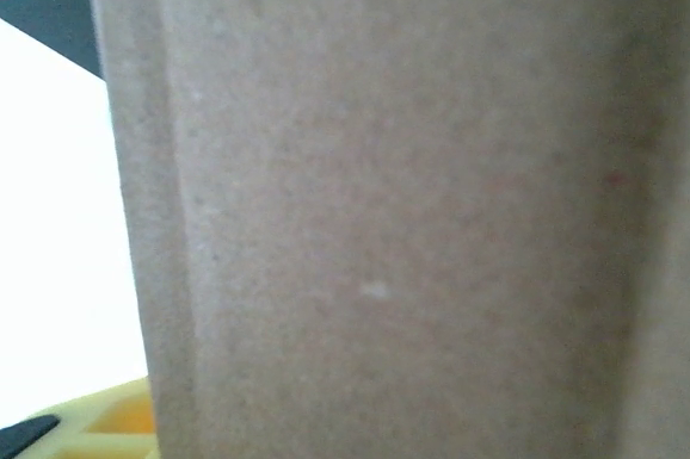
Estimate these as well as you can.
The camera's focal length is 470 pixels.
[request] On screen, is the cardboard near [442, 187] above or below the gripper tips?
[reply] Above.
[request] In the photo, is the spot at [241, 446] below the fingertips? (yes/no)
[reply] Yes.
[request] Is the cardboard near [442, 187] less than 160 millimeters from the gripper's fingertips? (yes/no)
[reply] Yes.
